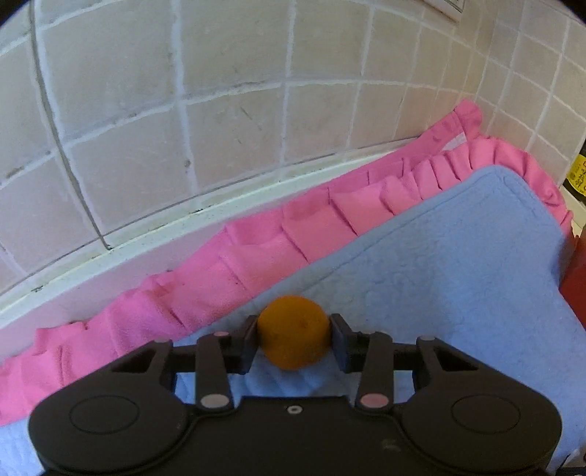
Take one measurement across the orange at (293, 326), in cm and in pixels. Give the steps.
Physical size: about 3.8 cm
Edge pixels: (287, 295), (301, 367)
Size in pixels = sqrt((301 - 287)^2 + (367 - 295)^2) = 73 px
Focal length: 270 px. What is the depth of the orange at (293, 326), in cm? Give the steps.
Distance = focal length * physical size / size in pixels = 270 * 3.8 / 73 = 14.1 cm
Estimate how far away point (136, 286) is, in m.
0.178
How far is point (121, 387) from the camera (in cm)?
5.8
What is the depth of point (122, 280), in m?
0.169
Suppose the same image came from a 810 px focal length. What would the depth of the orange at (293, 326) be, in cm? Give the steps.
Distance = focal length * physical size / size in pixels = 810 * 3.8 / 73 = 42.2 cm
